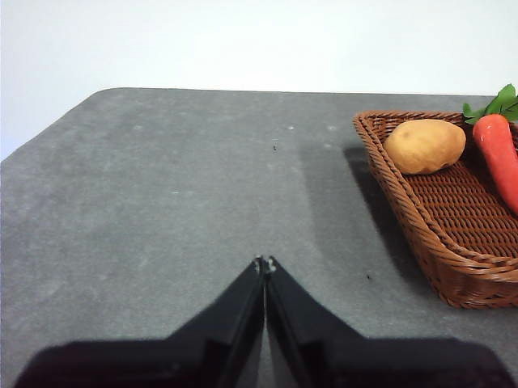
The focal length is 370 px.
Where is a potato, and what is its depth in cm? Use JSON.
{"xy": [424, 145], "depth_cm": 39.2}
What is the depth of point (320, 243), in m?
0.333
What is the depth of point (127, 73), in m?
0.707
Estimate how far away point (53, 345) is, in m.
0.237
